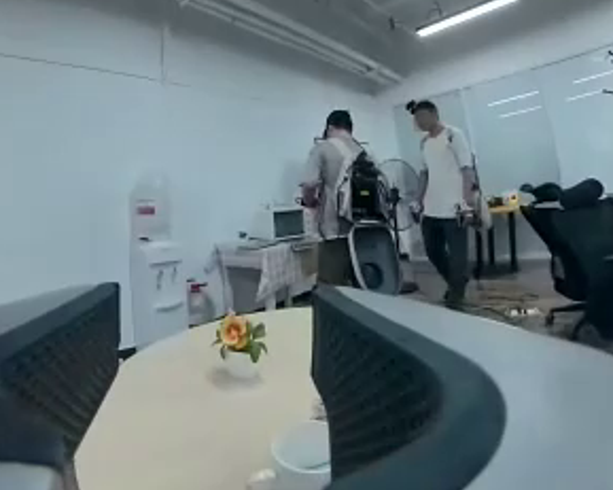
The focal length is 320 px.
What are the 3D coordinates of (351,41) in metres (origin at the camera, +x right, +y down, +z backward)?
(0.781, -2.787, -4.017)

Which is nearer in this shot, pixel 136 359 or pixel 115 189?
pixel 136 359

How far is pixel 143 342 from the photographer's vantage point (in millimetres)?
2152

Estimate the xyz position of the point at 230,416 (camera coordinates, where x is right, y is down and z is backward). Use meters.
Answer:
(-0.125, 0.328, -0.600)

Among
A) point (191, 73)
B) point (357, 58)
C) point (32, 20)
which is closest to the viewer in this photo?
point (32, 20)

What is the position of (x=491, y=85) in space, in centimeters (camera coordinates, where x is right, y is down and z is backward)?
(264.1, -193.1, -395.3)

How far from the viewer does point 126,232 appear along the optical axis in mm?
2069

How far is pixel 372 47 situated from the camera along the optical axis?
4480mm

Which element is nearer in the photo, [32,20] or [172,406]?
[172,406]

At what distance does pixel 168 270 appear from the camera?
2072 millimetres

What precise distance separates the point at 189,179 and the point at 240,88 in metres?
1.096

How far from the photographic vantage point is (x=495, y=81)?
3.904 meters

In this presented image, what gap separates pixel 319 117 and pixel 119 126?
2475 mm

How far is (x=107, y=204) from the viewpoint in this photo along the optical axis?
1.935 metres

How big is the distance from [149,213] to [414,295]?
2.736m

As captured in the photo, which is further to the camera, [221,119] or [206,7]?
[221,119]

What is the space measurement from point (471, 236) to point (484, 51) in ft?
8.152

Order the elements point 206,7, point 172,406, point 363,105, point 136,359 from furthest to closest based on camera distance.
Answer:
point 363,105
point 206,7
point 136,359
point 172,406

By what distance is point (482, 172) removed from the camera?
14.111 ft

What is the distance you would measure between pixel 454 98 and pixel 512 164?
1.192 metres

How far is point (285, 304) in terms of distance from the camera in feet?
11.087

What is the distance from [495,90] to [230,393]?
482.1 cm

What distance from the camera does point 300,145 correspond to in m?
3.455
